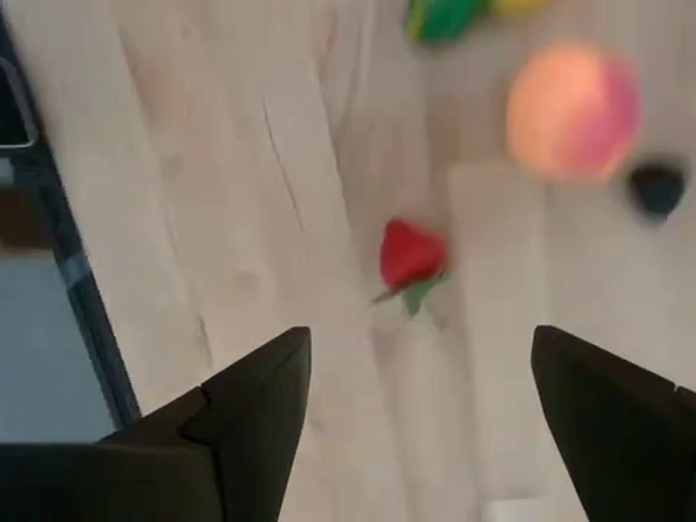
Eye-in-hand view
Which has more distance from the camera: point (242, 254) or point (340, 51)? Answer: point (242, 254)
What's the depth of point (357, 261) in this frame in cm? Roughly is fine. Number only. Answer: 24
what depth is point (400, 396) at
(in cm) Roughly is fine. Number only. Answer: 25
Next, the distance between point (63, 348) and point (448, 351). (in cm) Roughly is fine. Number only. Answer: 22
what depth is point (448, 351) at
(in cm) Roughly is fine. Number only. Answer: 24
